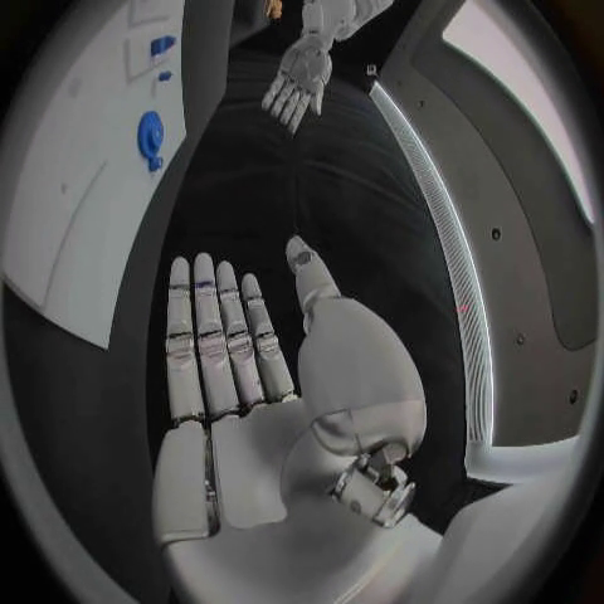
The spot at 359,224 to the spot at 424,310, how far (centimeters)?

Approx. 61.6 cm

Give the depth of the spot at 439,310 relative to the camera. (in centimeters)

Approx. 97.7 cm

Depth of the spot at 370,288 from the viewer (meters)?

Approx. 0.811 m

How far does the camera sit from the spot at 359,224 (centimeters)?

Approx. 88.8 cm

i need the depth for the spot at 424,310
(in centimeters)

Approx. 91.4 cm

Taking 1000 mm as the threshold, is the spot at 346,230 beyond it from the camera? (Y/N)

N

